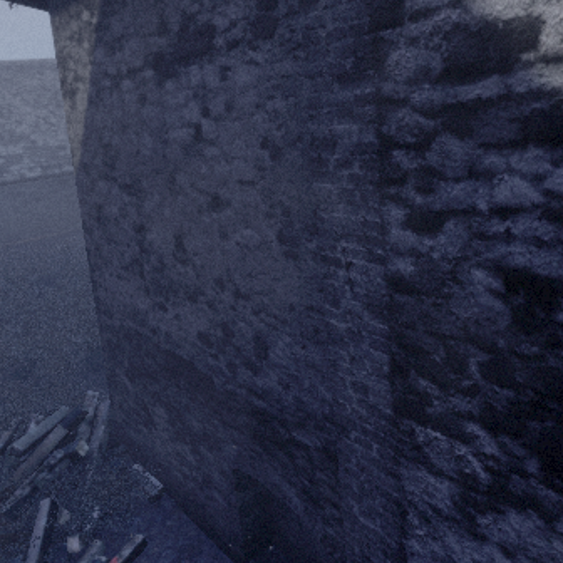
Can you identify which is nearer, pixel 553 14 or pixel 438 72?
pixel 553 14

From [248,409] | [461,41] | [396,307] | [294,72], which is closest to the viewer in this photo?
[461,41]

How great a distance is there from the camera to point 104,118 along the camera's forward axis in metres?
6.36

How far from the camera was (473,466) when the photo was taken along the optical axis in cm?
252

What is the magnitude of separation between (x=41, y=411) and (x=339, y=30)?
366 inches

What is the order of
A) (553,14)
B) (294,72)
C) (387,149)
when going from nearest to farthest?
(553,14), (387,149), (294,72)

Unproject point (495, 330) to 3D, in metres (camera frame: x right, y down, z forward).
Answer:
(0.84, 0.18, 2.21)

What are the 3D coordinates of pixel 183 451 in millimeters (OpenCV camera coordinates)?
(-1235, 2045, 7103)

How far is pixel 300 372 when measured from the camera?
4657 mm

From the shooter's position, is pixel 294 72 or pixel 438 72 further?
pixel 294 72

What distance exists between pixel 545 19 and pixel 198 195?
3772 mm

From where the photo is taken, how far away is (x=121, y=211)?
6.67 metres

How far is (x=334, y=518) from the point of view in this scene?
16.2ft

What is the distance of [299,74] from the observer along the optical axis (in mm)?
3567

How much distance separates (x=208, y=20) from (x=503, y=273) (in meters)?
3.31

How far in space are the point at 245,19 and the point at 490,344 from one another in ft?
9.62

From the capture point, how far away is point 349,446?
3189 millimetres

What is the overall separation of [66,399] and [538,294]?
9.46m

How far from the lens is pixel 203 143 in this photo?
15.5ft

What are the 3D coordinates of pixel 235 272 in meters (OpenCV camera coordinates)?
(-0.43, -0.11, 4.96)

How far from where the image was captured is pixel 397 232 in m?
2.44

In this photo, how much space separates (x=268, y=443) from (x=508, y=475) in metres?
3.28

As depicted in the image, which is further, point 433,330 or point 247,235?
point 247,235
